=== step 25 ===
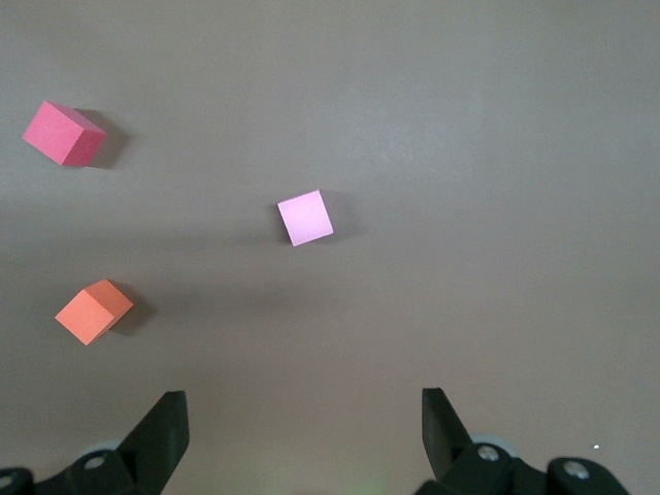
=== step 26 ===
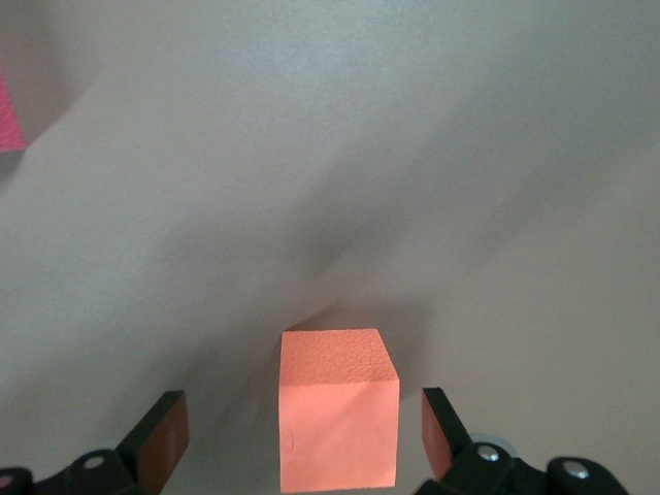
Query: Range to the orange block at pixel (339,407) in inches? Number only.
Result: 7.0
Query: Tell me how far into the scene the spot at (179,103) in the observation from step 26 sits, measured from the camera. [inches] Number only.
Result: 8.0
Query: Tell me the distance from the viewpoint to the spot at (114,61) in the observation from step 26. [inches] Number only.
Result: 7.8
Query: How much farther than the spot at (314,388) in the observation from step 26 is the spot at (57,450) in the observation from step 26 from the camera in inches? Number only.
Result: 2.6
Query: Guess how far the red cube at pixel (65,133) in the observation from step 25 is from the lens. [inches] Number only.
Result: 20.0
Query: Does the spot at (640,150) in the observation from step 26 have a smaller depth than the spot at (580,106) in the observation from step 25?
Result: Yes
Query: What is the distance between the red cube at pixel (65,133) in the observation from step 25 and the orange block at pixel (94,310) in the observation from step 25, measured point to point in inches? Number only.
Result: 9.6
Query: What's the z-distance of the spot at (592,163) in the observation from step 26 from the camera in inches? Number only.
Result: 9.0
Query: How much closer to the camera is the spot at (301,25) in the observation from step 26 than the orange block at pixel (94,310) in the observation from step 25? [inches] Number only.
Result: 14.4
